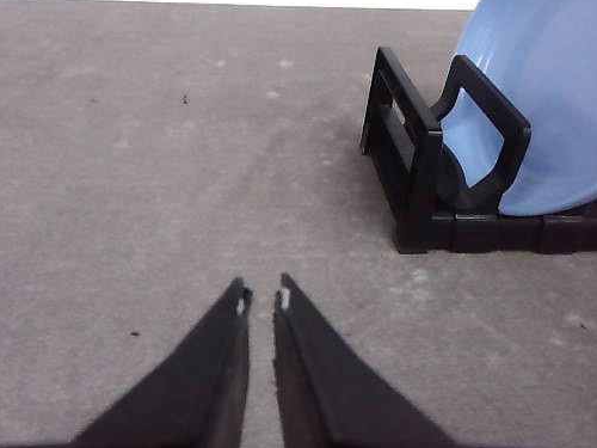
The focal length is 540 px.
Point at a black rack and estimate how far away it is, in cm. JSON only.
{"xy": [442, 213], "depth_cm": 31.0}
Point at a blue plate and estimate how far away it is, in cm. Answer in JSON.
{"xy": [546, 34], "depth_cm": 35.5}
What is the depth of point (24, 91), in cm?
46.7
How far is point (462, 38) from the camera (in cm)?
39.9
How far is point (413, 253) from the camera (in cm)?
31.0
